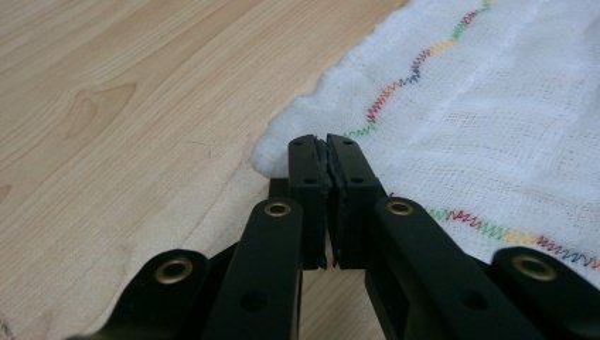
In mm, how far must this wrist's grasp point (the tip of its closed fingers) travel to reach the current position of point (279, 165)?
12

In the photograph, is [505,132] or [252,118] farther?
[252,118]

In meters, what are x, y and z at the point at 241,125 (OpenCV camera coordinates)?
(-0.026, -0.020, 0.136)

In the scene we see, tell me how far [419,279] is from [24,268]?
14.0cm

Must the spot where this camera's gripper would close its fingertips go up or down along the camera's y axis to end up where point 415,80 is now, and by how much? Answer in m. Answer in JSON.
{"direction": "up", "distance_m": 0.033}

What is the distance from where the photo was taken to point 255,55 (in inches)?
5.94

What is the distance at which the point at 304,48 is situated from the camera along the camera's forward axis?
0.152m

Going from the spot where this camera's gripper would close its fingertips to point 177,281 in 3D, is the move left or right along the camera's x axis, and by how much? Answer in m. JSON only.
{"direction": "left", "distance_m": 0.028}

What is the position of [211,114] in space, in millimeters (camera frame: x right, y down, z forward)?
(-40, -25, 139)

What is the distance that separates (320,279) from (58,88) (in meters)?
0.152

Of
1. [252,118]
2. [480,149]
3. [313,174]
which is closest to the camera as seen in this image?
[313,174]

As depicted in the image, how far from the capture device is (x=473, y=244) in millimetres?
94

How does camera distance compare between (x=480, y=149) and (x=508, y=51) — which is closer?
(x=480, y=149)

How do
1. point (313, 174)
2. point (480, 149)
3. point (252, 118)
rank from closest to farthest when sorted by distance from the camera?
point (313, 174), point (480, 149), point (252, 118)

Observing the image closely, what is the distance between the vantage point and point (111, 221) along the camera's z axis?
0.121 meters

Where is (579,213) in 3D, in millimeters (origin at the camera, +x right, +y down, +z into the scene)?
(90, 14, 99)

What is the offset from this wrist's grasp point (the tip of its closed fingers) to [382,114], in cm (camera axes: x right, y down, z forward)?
(2.7, -1.7, 1.1)

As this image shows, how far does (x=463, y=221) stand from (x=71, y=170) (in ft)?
0.505

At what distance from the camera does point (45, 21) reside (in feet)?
0.540

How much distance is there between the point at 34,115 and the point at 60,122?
14mm

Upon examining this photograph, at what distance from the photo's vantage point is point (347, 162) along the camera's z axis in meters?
0.089

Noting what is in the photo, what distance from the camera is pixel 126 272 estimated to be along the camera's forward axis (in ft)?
0.372

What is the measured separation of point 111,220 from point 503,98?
0.531 feet

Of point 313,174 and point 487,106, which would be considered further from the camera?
point 487,106

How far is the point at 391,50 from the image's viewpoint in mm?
138

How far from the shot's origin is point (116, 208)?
12.3 centimetres
